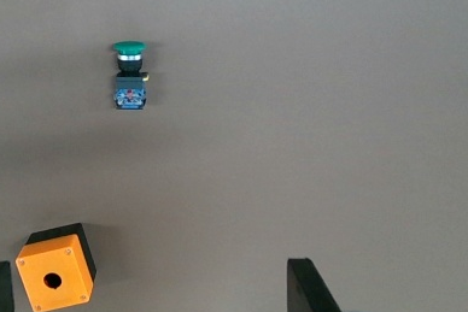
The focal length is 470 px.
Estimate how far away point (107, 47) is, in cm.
56.7
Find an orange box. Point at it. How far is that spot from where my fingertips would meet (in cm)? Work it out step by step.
Where the fingertips would meet: pixel (150, 268), depth: about 16.4 cm
Orange box: pixel (56, 268), depth: about 56.4 cm
Forward = object depth - fingertip depth = 56.4 - 16.4 = 40.0 cm
Right of the fingertips: about -14.1 cm
Down from the fingertips: about 14.7 cm
Distance = sqrt(forward^2 + right^2 + down^2) = sqrt(40.0^2 + (-14.1)^2 + 14.7^2) = 44.9 cm
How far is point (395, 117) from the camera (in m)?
0.594
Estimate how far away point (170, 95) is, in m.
0.583
